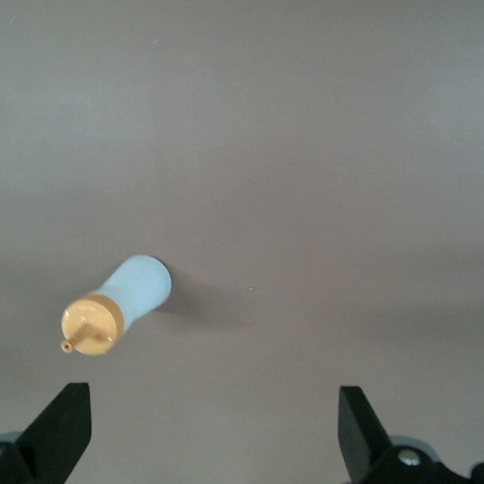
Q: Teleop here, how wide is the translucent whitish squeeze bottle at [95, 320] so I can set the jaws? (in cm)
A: Close to 4.8 centimeters.
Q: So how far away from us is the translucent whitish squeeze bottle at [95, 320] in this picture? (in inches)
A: Roughly 15.1 inches from the viewpoint.
